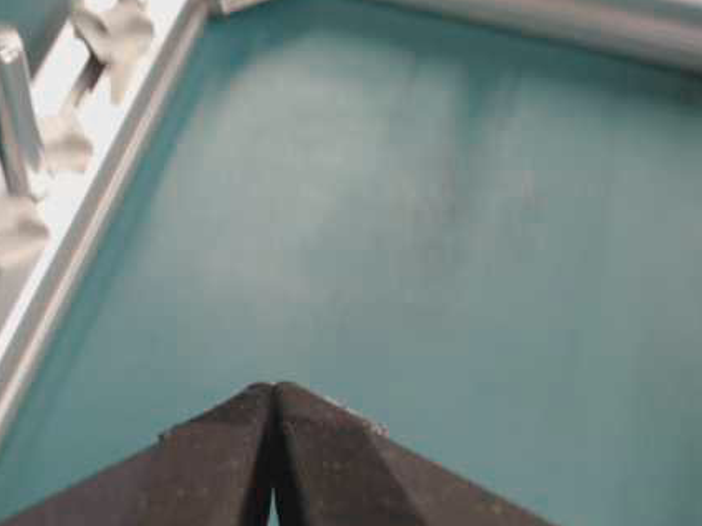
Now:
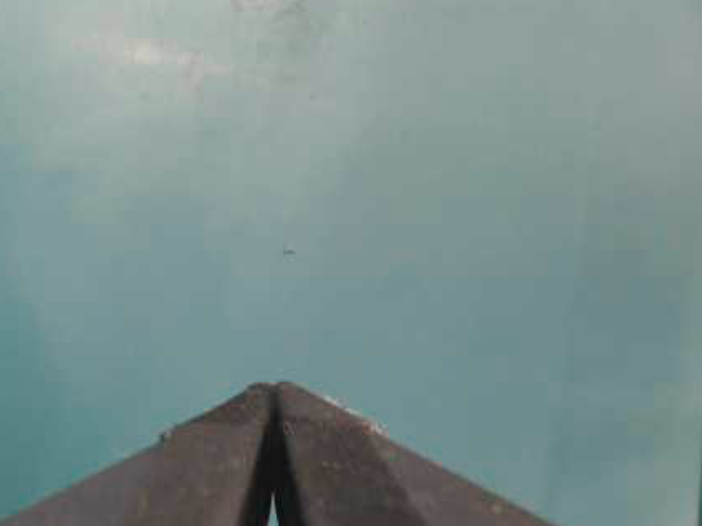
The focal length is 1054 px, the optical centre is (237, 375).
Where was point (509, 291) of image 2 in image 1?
[648, 522]
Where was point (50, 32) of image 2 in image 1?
[209, 258]
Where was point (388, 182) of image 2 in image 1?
[527, 410]
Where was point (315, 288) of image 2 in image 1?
hidden
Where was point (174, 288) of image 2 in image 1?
hidden
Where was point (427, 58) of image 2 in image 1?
[562, 289]
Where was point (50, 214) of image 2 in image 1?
hidden
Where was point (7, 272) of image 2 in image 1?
hidden
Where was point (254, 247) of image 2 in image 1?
hidden
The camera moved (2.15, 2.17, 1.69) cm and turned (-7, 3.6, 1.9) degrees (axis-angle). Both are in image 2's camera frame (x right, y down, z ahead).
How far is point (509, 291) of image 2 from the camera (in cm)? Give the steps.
Match in image 1: (648, 522)
Lens distortion: small
With the camera's turn undone = (648, 522) rotated by (7, -3.6, -1.9) degrees = (573, 378)
Parallax in y = 378 − 291 = 87 px
Pixels from centre = 378 − 375 = 3 px
Depth = (focal length × move down − pixels from centre × move ahead) / parallax = (1054 × 2.17 − 3 × 1.69) / 87 = (2287.18 − 5.07) / 87 = 2282.11 / 87 = 26.2 cm
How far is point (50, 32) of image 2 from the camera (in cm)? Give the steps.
Match in image 1: (209, 258)
Lens distortion: small
With the camera's turn undone = (209, 258) rotated by (7, -3.6, -1.9) degrees = (135, 127)
Parallax in y = 127 − 32 = 95 px
Pixels from centre = 127 − 375 = -248 px
Depth = (focal length × move down − pixels from centre × move ahead) / parallax = (1054 × 2.17 − (-248) × 1.69) / 95 = (2287.18 − (-419.12)) / 95 = 2706.3 / 95 = 28.5 cm
